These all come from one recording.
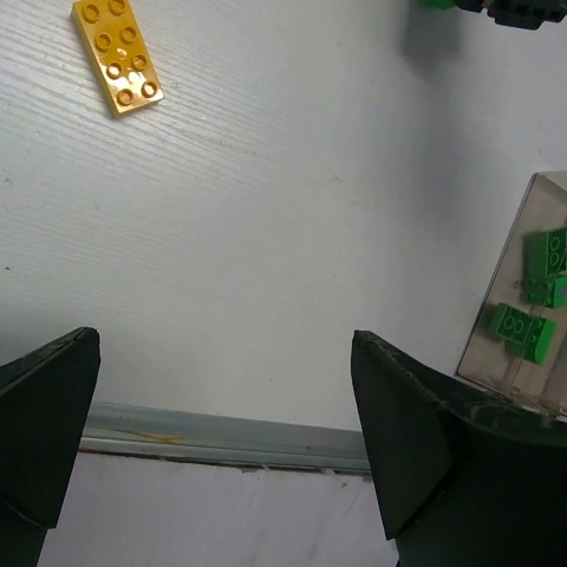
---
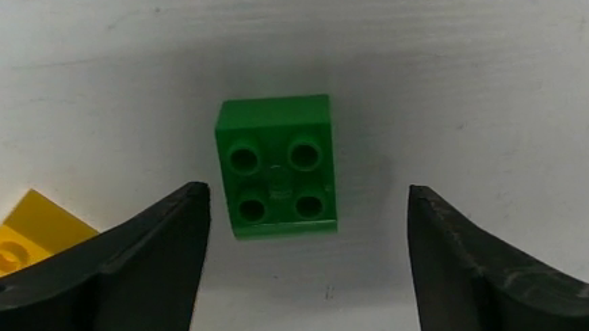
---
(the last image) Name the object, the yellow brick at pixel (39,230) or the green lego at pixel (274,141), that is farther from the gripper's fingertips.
yellow brick

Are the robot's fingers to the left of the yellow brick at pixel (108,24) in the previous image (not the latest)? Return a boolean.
False

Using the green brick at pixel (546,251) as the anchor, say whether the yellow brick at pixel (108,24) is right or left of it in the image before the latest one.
left

